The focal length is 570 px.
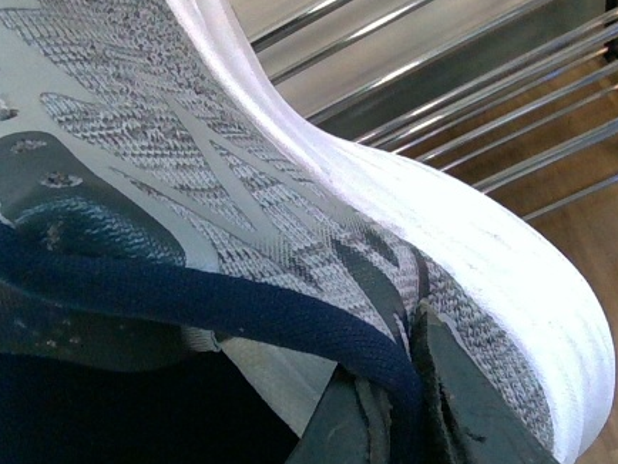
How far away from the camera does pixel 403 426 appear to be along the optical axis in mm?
78

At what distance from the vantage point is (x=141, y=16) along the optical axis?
0.462ft

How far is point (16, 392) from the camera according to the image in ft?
0.47

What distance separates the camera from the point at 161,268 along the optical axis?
72 mm

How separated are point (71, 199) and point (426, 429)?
0.180 ft

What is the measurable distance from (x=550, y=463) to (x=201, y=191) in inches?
2.46

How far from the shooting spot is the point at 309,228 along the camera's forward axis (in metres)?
0.10

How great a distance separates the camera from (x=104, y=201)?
7.8 centimetres

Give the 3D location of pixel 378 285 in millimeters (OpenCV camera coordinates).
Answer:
(11, 8, 89)

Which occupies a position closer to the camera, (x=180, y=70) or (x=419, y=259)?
(x=419, y=259)

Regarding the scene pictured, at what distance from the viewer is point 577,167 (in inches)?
26.34

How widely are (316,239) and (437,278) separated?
0.03m

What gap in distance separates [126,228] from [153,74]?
61 mm

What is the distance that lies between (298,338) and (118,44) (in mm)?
89

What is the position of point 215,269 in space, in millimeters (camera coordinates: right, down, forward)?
(-12, 5, 75)

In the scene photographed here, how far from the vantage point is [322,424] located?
0.07 metres

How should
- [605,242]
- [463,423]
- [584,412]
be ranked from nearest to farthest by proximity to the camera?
[463,423]
[584,412]
[605,242]

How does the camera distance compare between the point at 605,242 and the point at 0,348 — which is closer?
the point at 0,348

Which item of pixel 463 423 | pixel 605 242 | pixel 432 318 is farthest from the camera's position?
pixel 605 242

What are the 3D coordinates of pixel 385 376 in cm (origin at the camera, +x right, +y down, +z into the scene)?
(1.0, 1.9, 7.6)

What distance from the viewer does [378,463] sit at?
64 millimetres

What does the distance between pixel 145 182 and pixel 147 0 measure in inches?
3.16

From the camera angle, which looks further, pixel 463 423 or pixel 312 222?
pixel 312 222
